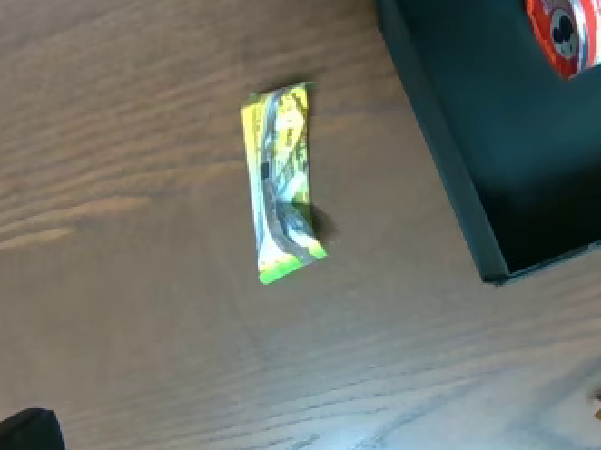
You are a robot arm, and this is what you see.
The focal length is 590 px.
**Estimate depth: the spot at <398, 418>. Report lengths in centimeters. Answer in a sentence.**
In this image, the depth of the spot at <398, 418> is roughly 36.4 centimeters.

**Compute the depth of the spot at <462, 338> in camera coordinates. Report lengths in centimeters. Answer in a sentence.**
The distance between the lens and the spot at <462, 338> is 36.1 centimeters.

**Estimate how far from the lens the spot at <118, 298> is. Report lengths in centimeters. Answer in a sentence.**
Seen from the camera, the spot at <118, 298> lies at a depth of 40.9 centimeters.

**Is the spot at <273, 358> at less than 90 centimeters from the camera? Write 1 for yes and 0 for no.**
1

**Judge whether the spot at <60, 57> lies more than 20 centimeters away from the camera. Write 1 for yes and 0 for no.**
1

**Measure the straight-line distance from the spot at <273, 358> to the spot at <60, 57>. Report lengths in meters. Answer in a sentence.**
The estimated distance from the spot at <60, 57> to the spot at <273, 358> is 0.264 meters.

